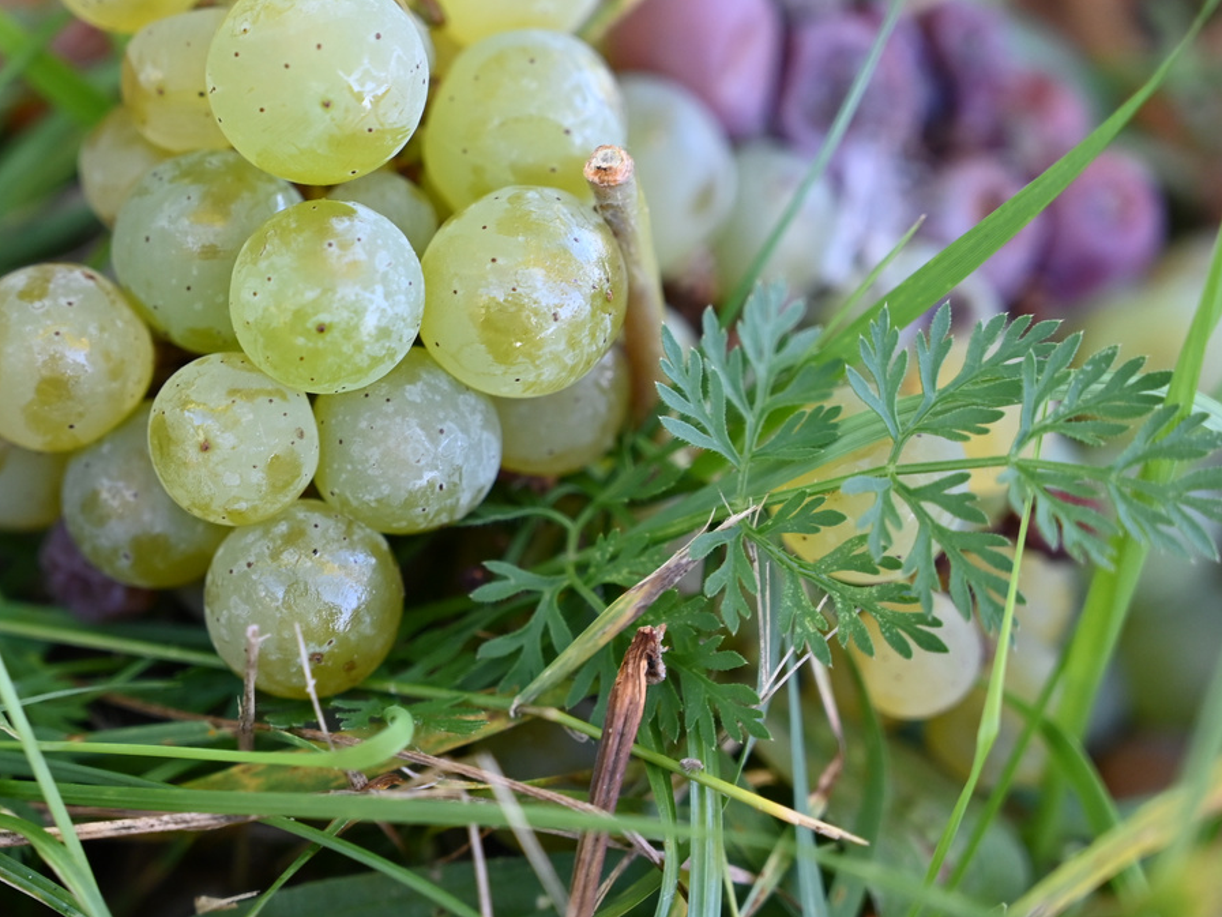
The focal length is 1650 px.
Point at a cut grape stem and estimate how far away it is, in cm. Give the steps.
Position in the image: (638, 270)
Opposite edges: (612, 146), (654, 409)
Size in the image = √((654 − 612)² + (409 − 146)²) = 266 px
Real size ≈ 1.8 cm
Depth = focal length × real size ÷ size in the image = 1650 × 1.8 ÷ 266 = 11.2 cm
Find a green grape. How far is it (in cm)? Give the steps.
Position in the image: (318, 78)
Opposite edges: (209, 61), (424, 93)
Size in the image = √((424 − 209)² + (93 − 61)²) = 217 px
Real size ≈ 1.3 cm
Depth = focal length × real size ÷ size in the image = 1650 × 1.3 ÷ 217 = 9.9 cm
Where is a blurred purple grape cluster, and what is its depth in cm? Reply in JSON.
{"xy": [912, 104], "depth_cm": 15.8}
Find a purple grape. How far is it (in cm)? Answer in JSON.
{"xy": [709, 40], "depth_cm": 14.6}
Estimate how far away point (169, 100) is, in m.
0.115
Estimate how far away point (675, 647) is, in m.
0.108
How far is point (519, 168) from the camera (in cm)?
11.3
